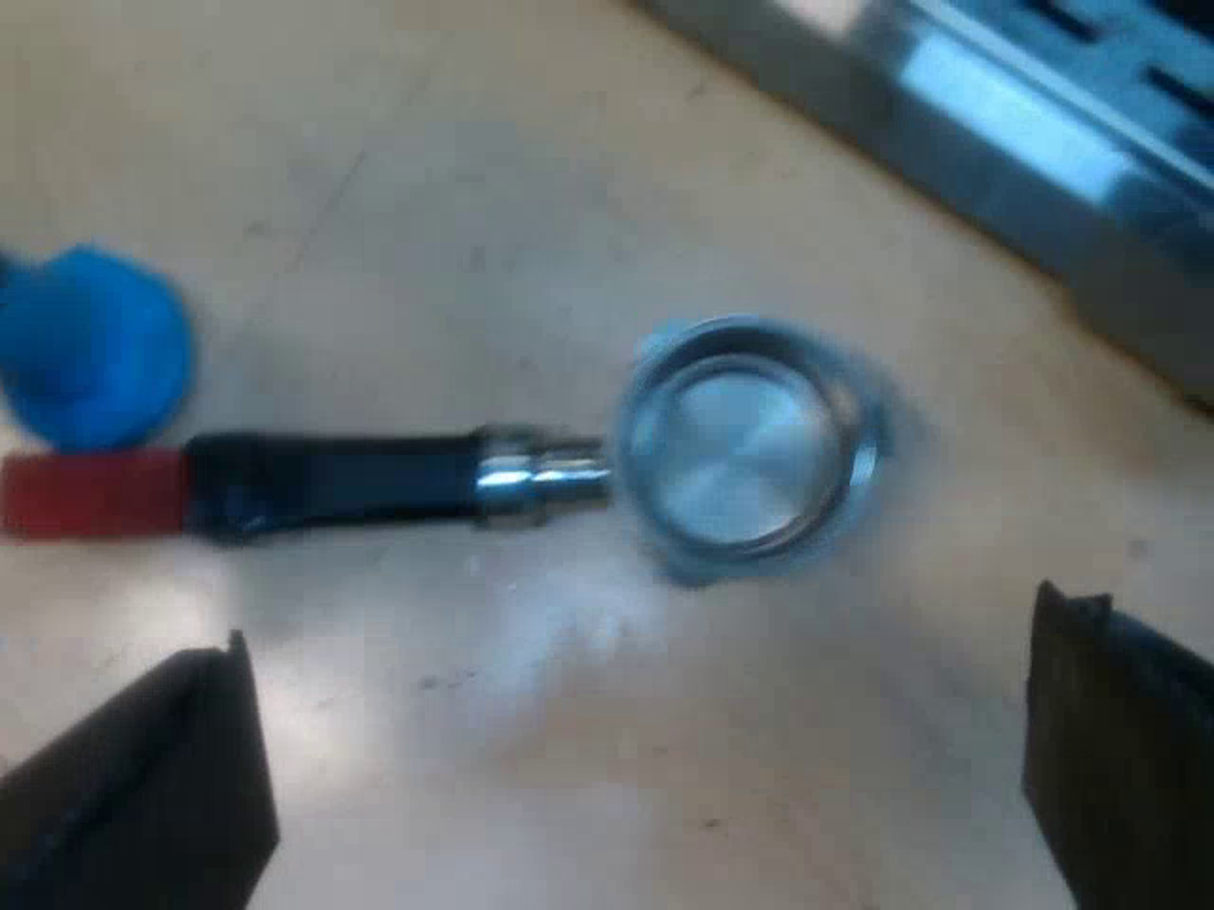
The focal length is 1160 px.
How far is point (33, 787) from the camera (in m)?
0.08
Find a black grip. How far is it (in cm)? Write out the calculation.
Pixel: (255, 482)
Edge pixels: (190, 487), (475, 487)
Size in the image = 475 - 190 = 285 px
True size ≈ 6.7 cm
Distance = focal length × true size / size in the image = 1160 × 6.7 / 285 = 27.3 cm
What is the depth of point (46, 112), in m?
0.32
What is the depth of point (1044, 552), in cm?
29.0
